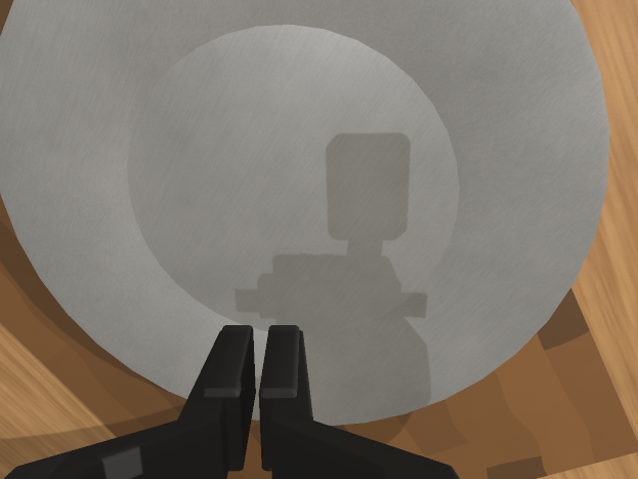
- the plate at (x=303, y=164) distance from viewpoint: 22cm
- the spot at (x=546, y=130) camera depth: 19cm
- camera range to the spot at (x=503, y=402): 28cm
